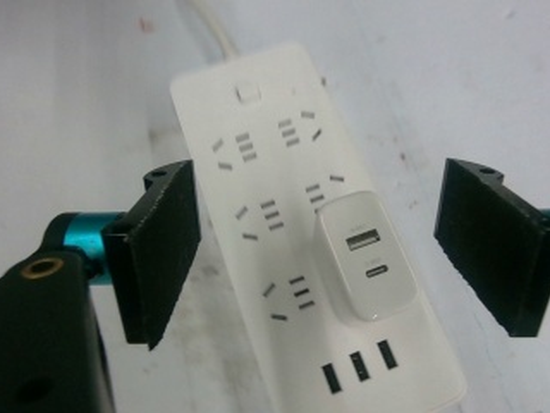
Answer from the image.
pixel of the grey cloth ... Grey cloth not found
foreground pick, the spot at pixel (136,281) vs the spot at pixel (239,219) ... spot at pixel (136,281)
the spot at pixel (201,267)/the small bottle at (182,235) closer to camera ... Small bottle not found
the spot at pixel (121,157) camera depth (inches) ... 9.6
white USB charger pixel ... (366,258)
